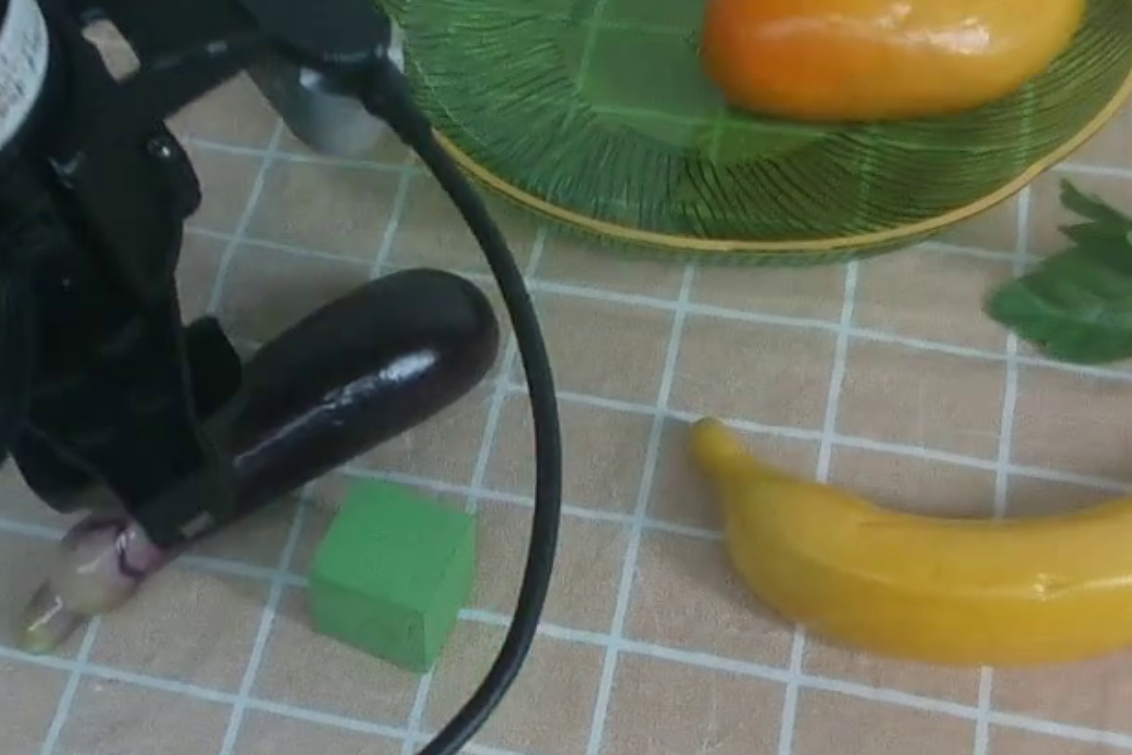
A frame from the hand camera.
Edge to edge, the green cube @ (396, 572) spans 5 centimeters.
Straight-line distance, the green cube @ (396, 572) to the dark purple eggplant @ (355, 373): 7 centimeters.
